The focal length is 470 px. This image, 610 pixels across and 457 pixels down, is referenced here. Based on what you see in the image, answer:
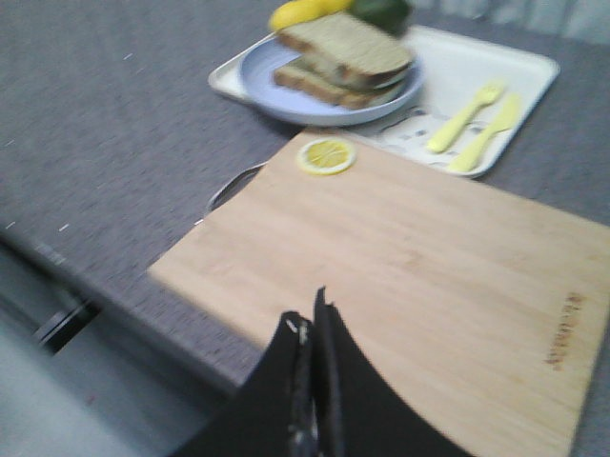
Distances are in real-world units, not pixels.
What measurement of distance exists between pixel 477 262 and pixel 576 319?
0.078 meters

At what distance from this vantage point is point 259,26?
2.464 ft

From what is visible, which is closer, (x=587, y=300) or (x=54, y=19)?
(x=587, y=300)

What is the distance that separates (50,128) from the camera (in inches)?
22.97

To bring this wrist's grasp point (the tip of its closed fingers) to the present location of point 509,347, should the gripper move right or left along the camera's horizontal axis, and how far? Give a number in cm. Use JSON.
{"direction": "right", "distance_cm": 14.0}

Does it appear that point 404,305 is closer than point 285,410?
No

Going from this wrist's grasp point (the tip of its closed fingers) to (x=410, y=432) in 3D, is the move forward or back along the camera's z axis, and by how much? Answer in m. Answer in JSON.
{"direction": "back", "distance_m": 0.051}

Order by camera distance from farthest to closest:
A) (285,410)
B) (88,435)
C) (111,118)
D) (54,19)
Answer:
1. (88,435)
2. (54,19)
3. (111,118)
4. (285,410)

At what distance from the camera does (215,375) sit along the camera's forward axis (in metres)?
0.356

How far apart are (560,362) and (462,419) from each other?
3.23 inches

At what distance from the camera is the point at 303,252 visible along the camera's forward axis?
40.0 cm

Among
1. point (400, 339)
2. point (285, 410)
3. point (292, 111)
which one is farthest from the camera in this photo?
point (292, 111)

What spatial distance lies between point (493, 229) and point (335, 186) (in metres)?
0.147

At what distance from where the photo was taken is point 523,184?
18.44 inches

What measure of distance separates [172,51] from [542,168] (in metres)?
0.534

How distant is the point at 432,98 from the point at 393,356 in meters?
0.361

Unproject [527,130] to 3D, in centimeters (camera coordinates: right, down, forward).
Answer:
(25.2, -9.7, 52.8)

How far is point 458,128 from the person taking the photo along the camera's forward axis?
0.521 m

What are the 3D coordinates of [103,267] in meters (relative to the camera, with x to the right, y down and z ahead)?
(-0.178, 0.044, 0.423)

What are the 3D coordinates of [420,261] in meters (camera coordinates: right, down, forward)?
(0.097, 0.036, 0.385)

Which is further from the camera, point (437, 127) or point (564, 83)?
point (564, 83)

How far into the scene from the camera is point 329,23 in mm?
582

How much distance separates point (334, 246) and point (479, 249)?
12.0cm

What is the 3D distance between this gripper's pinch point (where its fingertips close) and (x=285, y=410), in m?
0.045

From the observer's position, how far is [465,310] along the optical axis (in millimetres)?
350

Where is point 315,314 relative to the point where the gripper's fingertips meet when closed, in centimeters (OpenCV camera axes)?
(0.0, -0.8, -0.3)

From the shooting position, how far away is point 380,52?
1.787 feet
